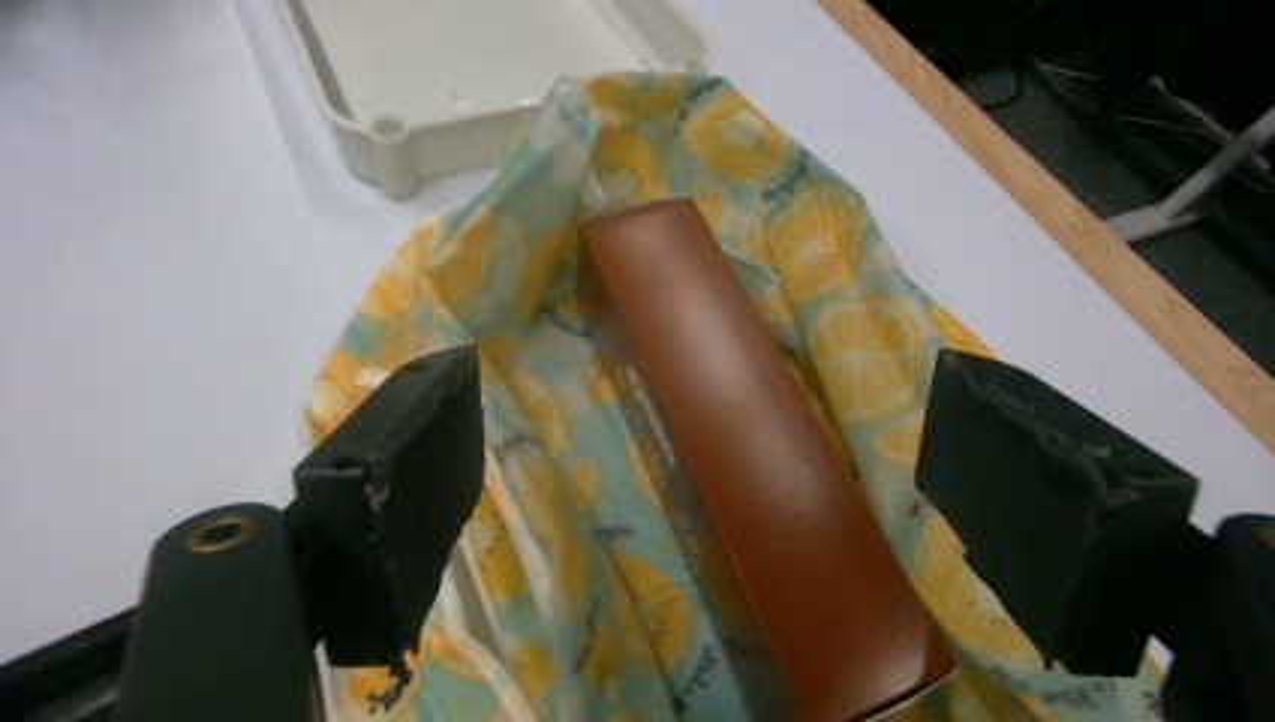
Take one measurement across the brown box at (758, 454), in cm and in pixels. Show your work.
Real size ≈ 6.2 cm
Endpoints: (664, 505), (820, 421)
Size in the image = √((820 - 664)² + (505 - 421)²) = 177 px
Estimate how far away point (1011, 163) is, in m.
0.440
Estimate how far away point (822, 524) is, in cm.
19.7
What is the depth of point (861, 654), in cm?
17.9
